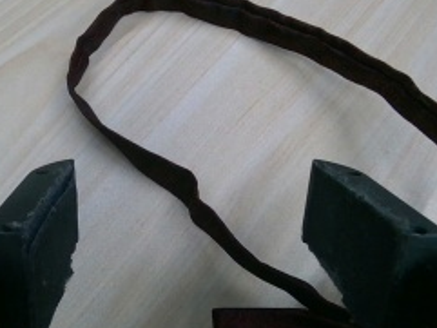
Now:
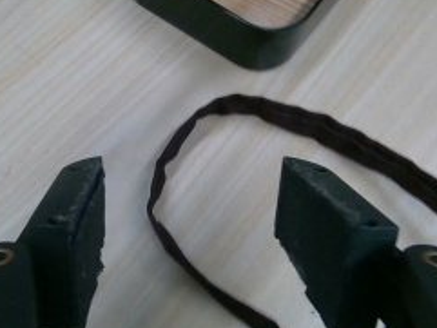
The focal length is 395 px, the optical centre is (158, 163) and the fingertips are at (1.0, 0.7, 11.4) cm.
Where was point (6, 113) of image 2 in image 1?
out of view
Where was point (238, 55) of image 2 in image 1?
out of view
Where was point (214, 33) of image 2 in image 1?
out of view
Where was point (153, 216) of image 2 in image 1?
[75, 93]
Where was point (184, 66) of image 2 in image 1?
out of view
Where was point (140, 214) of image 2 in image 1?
[63, 96]
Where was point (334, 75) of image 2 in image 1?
out of view
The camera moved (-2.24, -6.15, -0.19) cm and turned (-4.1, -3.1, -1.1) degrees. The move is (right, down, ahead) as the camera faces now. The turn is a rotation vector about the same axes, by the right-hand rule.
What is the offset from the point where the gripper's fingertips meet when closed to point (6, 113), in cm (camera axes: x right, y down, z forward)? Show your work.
Same point in image 1: out of view, so can't triangulate
Depth ≈ 18.7 cm
Right of the camera = (x - centre x) × depth / focal length = (6 - 158) × 18.7 / 395 = -7.2 cm
Down from the camera = (y - centre y) × depth / focal length = (113 - 163) × 18.7 / 395 = -2.4 cm
Offset = (right, down, depth) - fingertips = (-7.2, -2.4, 18.7) - (1.0, 0.7, 11.4) = (-8.2, -3.1, 7.3) cm
If I closed now, would that point be between the fingertips? no
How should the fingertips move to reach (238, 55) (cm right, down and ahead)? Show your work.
Same point in image 1: out of view, so can't triangulate
Depth ≈ 18.2 cm
Right of the camera = (x - centre x) × depth / focal length = (238 - 158) × 18.2 / 395 = 3.7 cm
Down from the camera = (y - centre y) × depth / focal length = (55 - 163) × 18.2 / 395 = -5.0 cm
Offset = (right, down, depth) - fingertips = (3.7, -5.0, 18.2) - (1.0, 0.7, 11.4) = (2.7, -5.7, 6.8) cm
If I closed now, would that point be between the fingertips? no
